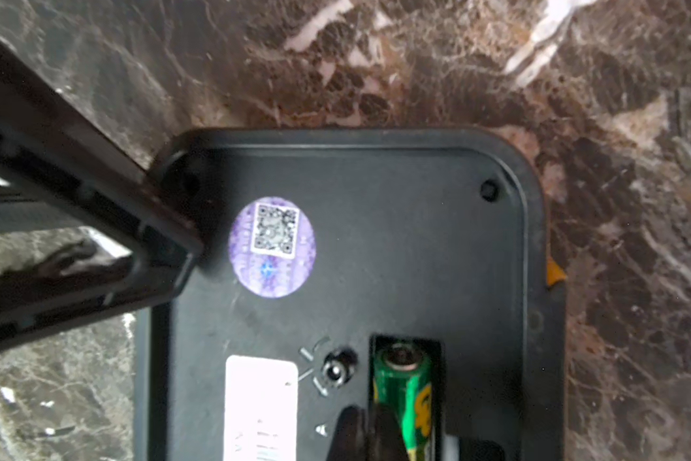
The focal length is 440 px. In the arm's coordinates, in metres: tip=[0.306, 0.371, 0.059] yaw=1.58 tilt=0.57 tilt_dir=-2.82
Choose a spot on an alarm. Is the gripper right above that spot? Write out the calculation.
Alarm: at (385, 233)
Going straight down, the gripper lands at: (371, 406)
Error right in the image: about 0.003 m
Error up in the image: about 0.038 m
Image right, in the arm's axes = (cos(yaw), sin(yaw)) = (cos(1.58), sin(1.58)) = (-0.009, 1.000)
Image up, in the arm's axes = (-sin(yaw), cos(yaw)) = (-1.000, -0.009)
Move = error right * image right + error up * image up = 0.003 * (-0.009, 1.000) + 0.038 * (-1.000, -0.009) = (-0.038, 0.003) m
New position = tip + move = (0.306, 0.371) + (-0.038, 0.003) = (0.268, 0.374) m
Distance to move = sqrt((-0.038)^2 + 0.003^2) = 0.038 m
Lined up (within 0.02 m)? 0.038 >= 0.02, so no
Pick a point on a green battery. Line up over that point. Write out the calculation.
Green battery: at (409, 381)
Going straight down, the gripper lands at: (371, 406)
Error right in the image: about 0.009 m
Error up in the image: about 0.007 m
Image right, in the arm's axes = (cos(yaw), sin(yaw)) = (cos(1.58), sin(1.58)) = (-0.009, 1.000)
Image up, in the arm's axes = (-sin(yaw), cos(yaw)) = (-1.000, -0.009)
Move = error right * image right + error up * image up = 0.009 * (-0.009, 1.000) + 0.007 * (-1.000, -0.009) = (-0.007, 0.009) m
New position = tip + move = (0.306, 0.371) + (-0.007, 0.009) = (0.299, 0.380) m
Distance to move = sqrt((-0.007)^2 + 0.009^2) = 0.011 m
Lined up before the move (within 0.02 m)? 0.011 < 0.02, so yes
